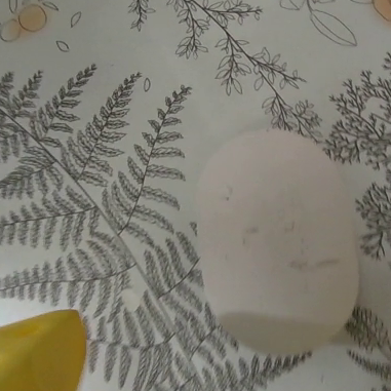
Left or right of the claw is the white case at (x=276, y=237)? Reply in plain English. Answer: From what I can see, right.
If we only count the gripper's forward direction, how far is the white case at (x=276, y=237) from the fingertips? No need to be exact. Reply in plain English. Answer: 0.04 metres from the fingertips.
